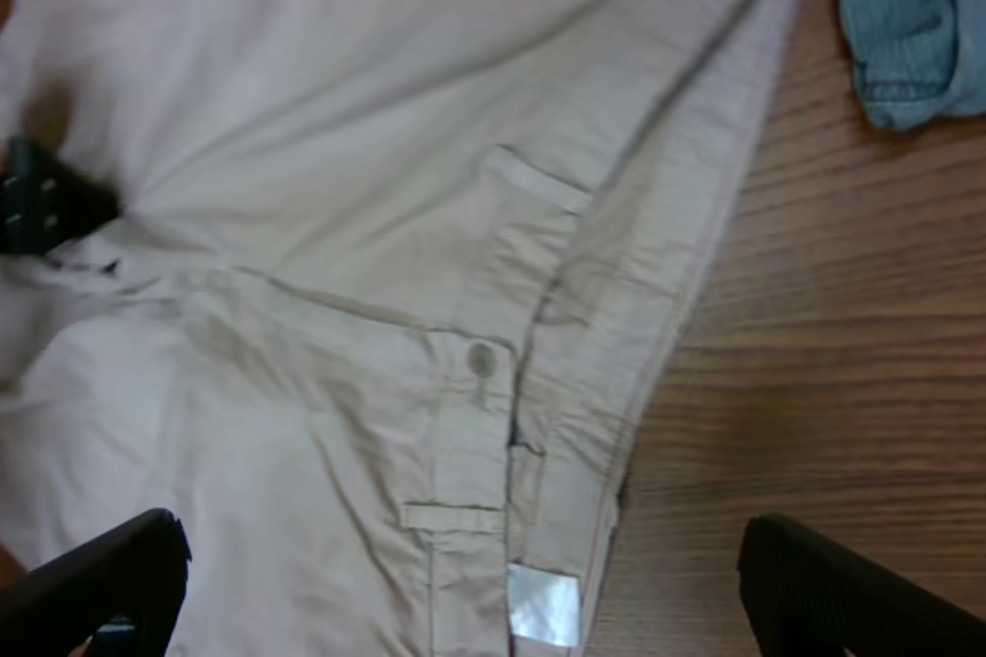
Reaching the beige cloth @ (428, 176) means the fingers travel 0.8 inches to the left, 0.4 inches up and 10.4 inches forward.
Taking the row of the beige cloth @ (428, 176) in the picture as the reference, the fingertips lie below it.
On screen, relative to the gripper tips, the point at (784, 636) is lower.
